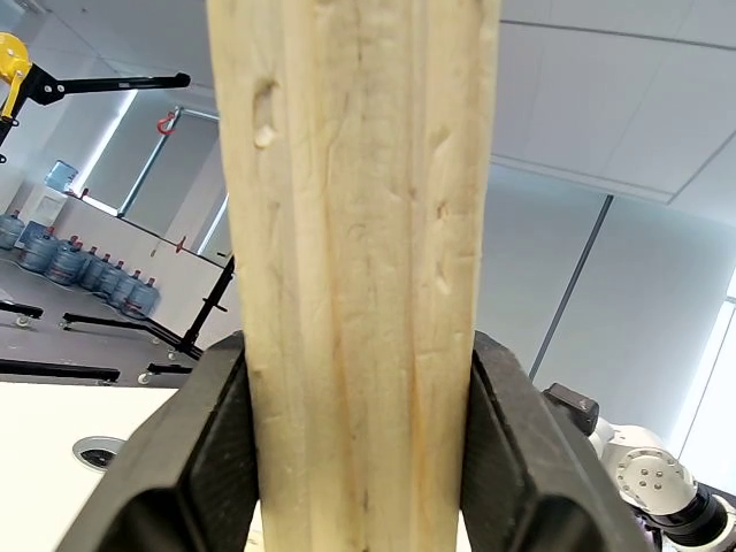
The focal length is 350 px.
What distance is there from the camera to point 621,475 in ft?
1.114

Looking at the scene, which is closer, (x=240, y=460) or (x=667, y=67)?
(x=240, y=460)

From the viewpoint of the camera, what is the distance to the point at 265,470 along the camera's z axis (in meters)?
0.072

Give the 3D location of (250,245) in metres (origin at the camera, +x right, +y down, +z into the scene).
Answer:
(-0.021, -0.010, 0.063)

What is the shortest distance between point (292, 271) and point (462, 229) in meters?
0.031

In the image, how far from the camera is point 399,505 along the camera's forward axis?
0.072 m

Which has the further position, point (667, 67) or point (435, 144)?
point (667, 67)

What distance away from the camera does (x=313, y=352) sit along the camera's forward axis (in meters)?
0.065

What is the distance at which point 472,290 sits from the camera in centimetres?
6.5

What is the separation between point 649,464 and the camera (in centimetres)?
33.6

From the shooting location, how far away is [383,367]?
0.065m

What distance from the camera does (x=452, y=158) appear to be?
6.0 cm

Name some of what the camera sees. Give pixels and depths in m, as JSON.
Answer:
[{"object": "gripped leg", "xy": [355, 276], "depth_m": 0.062}]

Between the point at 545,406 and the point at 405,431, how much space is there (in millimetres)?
26

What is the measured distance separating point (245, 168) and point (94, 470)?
13.46 inches

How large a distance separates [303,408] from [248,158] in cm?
4.7

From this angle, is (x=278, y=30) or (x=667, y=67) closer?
(x=278, y=30)

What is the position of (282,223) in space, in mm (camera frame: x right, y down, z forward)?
(-15, -14, 61)
